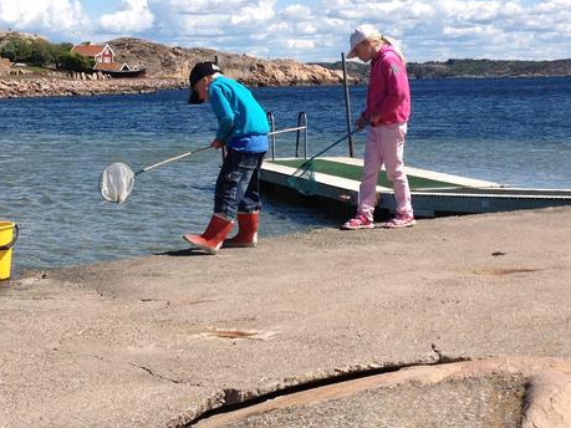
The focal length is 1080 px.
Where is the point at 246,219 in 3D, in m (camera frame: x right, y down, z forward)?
(-0.34, 0.05, 9.57)

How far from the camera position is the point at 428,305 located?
6745 mm

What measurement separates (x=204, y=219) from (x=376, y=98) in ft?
23.7

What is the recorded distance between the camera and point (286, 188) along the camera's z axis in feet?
65.8

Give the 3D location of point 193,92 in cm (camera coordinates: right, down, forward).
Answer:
(-79, -104, 922)

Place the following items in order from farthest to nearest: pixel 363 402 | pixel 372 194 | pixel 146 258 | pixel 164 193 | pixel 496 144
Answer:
pixel 496 144, pixel 164 193, pixel 372 194, pixel 146 258, pixel 363 402

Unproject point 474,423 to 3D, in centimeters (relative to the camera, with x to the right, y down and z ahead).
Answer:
(73, 81, 429)

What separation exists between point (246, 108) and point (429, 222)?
3.42 metres

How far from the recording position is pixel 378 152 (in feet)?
35.7

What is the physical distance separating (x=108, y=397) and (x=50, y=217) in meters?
13.1

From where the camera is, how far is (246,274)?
822 centimetres

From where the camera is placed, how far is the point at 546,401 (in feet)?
14.4

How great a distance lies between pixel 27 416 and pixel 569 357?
2519 millimetres

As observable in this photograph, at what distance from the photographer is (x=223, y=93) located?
9.13 m

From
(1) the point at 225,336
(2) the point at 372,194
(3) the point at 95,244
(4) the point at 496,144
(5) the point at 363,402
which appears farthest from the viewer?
(4) the point at 496,144

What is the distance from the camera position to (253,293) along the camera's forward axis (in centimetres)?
740

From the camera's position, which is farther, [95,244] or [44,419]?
[95,244]

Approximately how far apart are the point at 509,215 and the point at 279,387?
721cm

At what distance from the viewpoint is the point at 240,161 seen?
9251mm

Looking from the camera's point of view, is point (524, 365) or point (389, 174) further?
point (389, 174)

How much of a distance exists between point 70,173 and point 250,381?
21688 millimetres

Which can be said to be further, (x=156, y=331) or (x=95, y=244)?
(x=95, y=244)

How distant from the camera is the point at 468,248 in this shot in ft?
30.6
